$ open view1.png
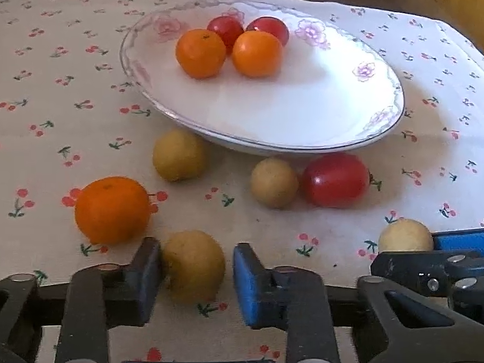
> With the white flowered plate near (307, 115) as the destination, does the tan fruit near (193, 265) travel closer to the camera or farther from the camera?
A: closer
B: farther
B
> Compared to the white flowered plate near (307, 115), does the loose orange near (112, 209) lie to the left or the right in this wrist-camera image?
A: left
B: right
A
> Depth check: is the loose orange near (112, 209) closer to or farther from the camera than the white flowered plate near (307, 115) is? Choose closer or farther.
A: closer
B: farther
A
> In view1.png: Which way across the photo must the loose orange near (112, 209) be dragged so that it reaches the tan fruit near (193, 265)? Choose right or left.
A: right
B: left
A
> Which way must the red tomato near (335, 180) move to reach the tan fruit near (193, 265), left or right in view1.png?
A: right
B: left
B
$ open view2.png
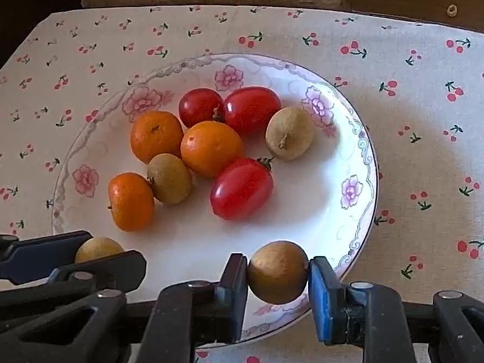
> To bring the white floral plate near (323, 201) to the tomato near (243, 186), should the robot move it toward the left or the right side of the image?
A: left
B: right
A
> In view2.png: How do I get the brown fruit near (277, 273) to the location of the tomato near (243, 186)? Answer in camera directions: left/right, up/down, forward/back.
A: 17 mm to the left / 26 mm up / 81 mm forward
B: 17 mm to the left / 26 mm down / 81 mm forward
A
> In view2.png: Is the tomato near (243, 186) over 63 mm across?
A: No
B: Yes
A
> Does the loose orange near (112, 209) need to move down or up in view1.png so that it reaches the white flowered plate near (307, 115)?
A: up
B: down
A
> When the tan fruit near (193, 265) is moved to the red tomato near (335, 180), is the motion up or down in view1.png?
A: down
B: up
B
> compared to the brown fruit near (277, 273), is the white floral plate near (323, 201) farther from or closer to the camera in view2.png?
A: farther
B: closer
A
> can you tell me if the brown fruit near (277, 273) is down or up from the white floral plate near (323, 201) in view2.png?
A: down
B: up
A
